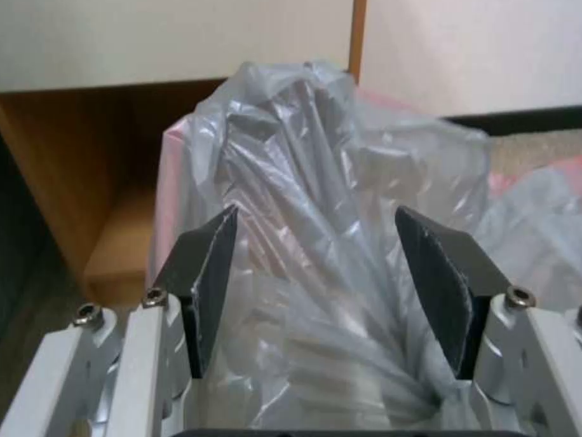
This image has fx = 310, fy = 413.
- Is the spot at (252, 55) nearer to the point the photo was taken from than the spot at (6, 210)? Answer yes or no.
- Yes
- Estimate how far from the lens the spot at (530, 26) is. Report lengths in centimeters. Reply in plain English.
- The spot at (530, 26) sits about 65.5 centimeters away.
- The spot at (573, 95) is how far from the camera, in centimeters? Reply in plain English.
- That's 74.5 centimeters.
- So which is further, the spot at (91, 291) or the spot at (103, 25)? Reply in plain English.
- The more distant is the spot at (91, 291).
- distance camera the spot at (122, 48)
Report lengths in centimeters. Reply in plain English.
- Approximately 29.2 centimeters.
